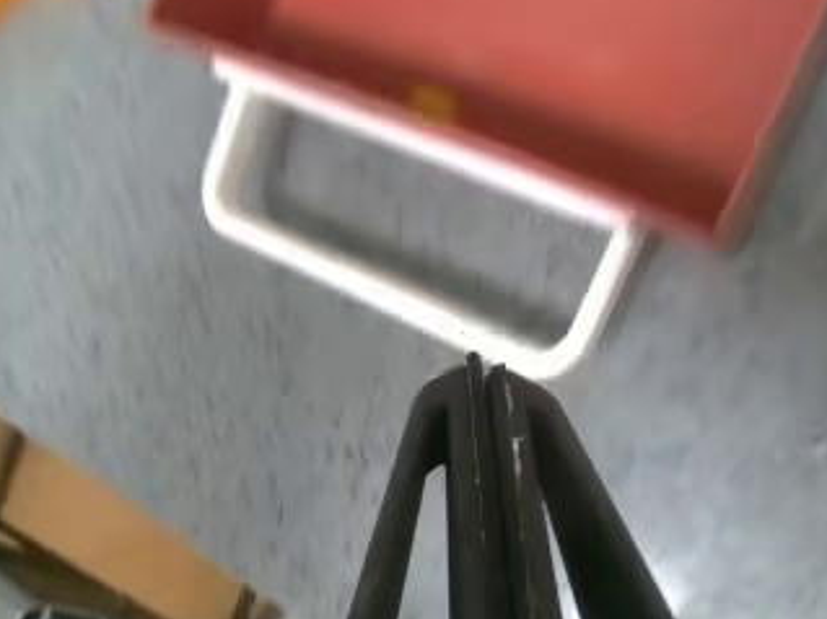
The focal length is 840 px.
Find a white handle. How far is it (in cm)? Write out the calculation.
Pixel: (257, 91)
Opposite edges: (367, 304), (435, 136)
Apparent size = sqrt((435 - 367)**2 + (304 - 136)**2) = 181 px
Physical size ~ 6.4 cm
Depth = focal length * physical size / apparent size = 840 * 6.4 / 181 = 29.7 cm
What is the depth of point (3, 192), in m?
0.379
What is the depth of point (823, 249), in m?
0.252
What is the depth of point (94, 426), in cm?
36.6
